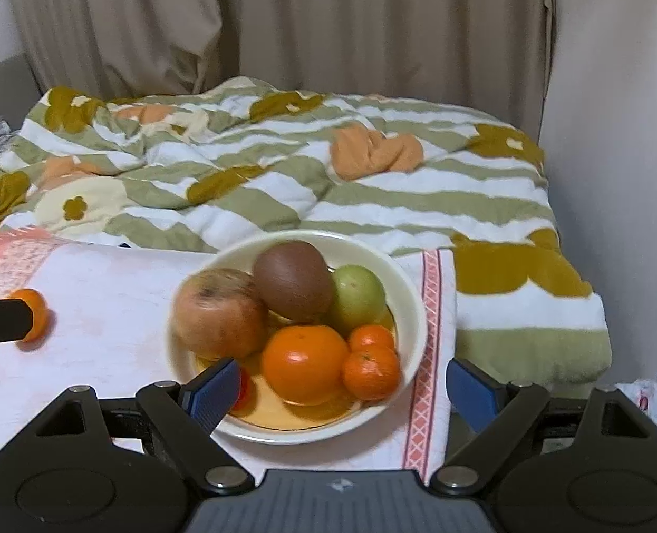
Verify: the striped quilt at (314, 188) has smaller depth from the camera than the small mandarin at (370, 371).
no
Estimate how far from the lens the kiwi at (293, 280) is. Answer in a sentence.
Along the camera's viewing axis, the kiwi at (293, 280) is 25.4 cm out.
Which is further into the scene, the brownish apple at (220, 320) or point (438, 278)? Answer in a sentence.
Out of the brownish apple at (220, 320) and point (438, 278), the one further from the camera is point (438, 278).
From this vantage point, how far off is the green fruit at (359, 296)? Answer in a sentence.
The camera is separated from the green fruit at (359, 296) by 27.6 cm.
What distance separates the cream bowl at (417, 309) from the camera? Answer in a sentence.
From where the picture was taken, the cream bowl at (417, 309) is about 28.5 cm away.
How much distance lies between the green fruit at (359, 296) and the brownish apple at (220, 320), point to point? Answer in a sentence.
The segment joining the green fruit at (359, 296) and the brownish apple at (220, 320) has a length of 9.7 cm.
